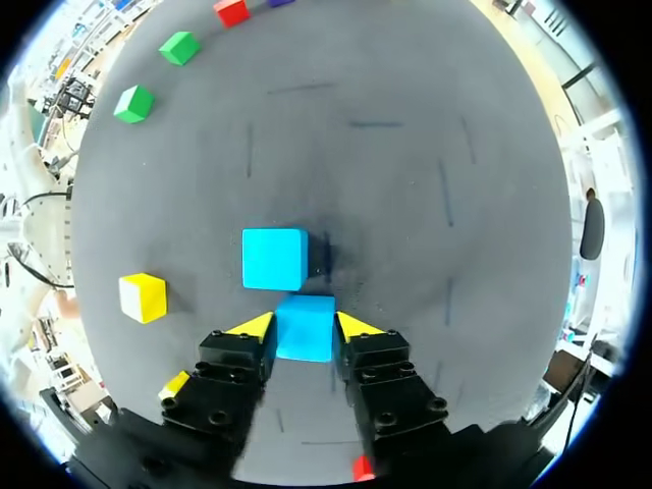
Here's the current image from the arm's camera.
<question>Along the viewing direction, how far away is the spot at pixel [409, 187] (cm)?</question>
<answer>12.2cm</answer>
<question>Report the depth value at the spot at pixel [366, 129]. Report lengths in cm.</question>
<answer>12.5cm</answer>
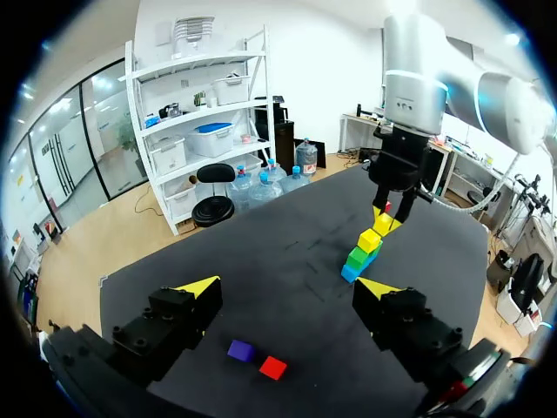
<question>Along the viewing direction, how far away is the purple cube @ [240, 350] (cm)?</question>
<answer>21.1cm</answer>
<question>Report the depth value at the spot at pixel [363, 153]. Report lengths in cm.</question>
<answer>239.8cm</answer>
